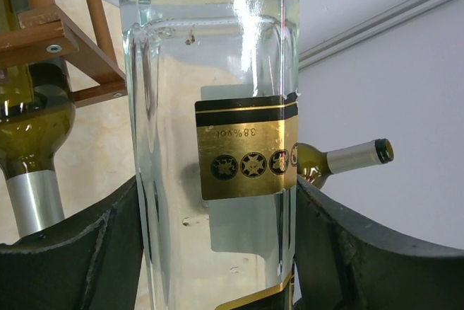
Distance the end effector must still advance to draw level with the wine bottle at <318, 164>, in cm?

around 14.1 cm

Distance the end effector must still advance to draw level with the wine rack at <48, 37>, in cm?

around 5.7 cm

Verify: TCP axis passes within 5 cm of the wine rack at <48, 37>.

nope

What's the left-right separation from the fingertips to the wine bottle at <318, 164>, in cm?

12.4 cm right

